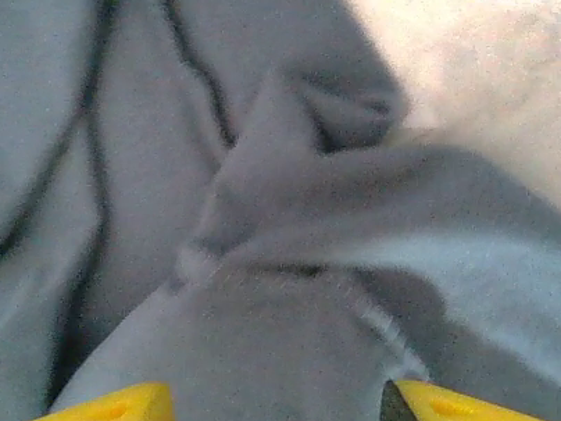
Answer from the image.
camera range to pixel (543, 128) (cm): 11.4
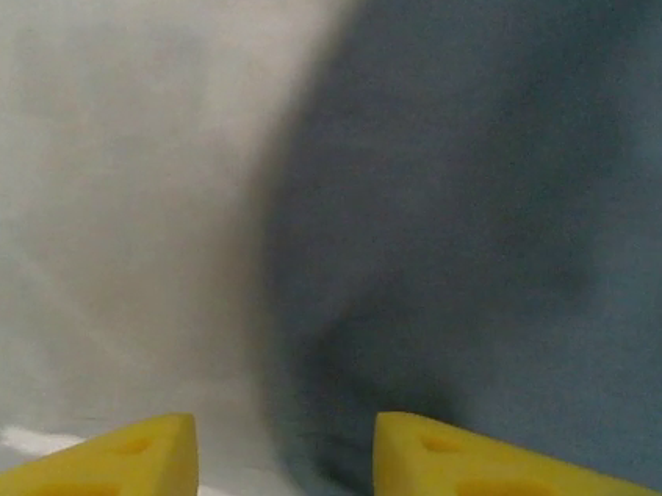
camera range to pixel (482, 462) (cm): 7.6
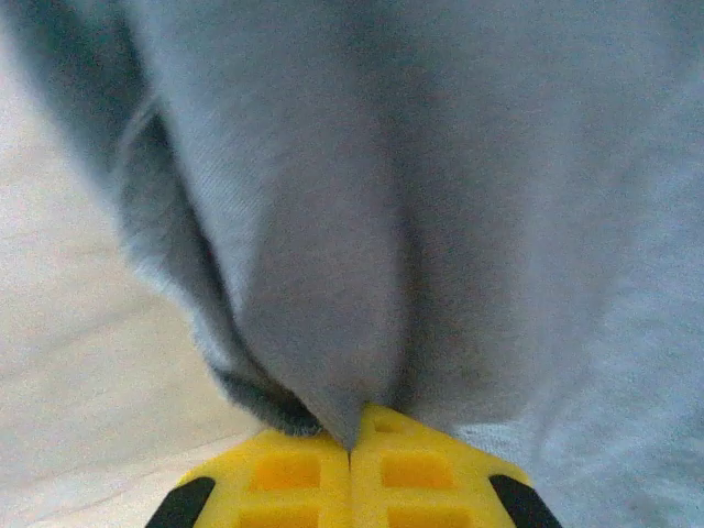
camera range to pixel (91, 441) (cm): 7.9
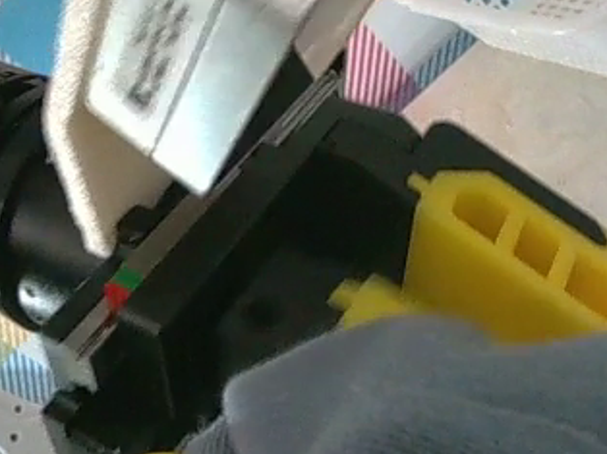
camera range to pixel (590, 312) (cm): 14.1
